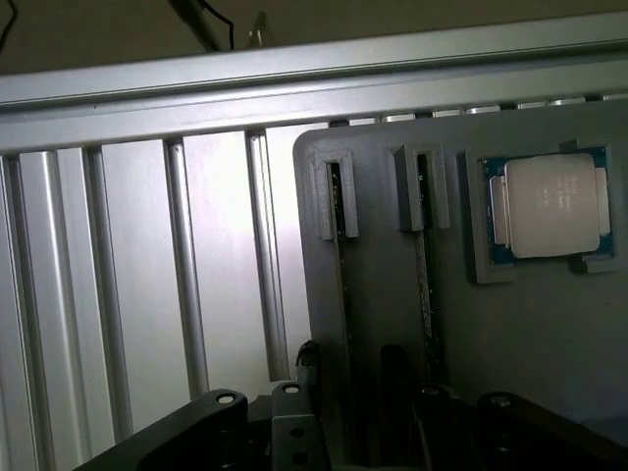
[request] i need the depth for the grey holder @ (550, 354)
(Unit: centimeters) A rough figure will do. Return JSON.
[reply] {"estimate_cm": 17}
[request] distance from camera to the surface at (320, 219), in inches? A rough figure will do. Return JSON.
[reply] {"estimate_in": 6}
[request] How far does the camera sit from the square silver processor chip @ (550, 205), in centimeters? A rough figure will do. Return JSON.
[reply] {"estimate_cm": 16}
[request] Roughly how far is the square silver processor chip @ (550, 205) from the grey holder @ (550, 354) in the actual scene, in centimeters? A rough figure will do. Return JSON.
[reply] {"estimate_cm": 7}
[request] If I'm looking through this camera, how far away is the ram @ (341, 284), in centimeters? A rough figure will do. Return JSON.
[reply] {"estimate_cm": 16}
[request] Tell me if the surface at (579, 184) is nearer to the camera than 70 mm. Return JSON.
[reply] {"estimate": false}
